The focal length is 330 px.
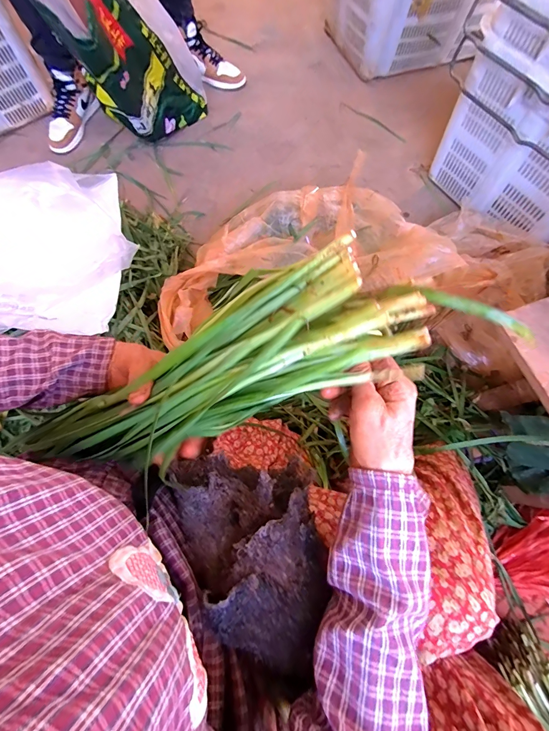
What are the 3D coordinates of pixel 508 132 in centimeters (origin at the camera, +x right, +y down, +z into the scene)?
(55.9, -55.7, 78.6)

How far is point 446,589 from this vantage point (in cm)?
28.5

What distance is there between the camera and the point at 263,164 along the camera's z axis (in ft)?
3.34

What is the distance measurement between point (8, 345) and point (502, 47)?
3.492ft

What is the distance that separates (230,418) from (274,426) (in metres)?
0.33

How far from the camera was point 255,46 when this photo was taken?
1270mm

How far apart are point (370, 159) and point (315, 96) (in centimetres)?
41.3

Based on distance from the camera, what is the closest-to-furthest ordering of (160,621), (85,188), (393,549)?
(160,621)
(393,549)
(85,188)

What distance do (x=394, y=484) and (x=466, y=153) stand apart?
1041mm

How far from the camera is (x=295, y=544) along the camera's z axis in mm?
303

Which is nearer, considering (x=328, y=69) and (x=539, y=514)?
(x=539, y=514)

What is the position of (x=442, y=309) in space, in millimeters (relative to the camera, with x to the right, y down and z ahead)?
(353, -118, 692)

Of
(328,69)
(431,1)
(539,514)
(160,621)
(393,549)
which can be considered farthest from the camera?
(328,69)

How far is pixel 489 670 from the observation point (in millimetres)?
395

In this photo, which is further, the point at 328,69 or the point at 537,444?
the point at 328,69

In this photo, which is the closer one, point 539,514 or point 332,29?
point 539,514

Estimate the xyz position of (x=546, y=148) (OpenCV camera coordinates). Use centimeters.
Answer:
(60.3, -48.1, 72.8)

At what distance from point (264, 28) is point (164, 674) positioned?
187.7cm

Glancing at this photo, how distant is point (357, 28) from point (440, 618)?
1.64 meters

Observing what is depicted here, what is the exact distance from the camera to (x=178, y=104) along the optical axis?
102.3cm

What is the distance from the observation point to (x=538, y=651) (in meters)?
0.54

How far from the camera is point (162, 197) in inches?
39.61

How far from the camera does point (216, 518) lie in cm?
33.7
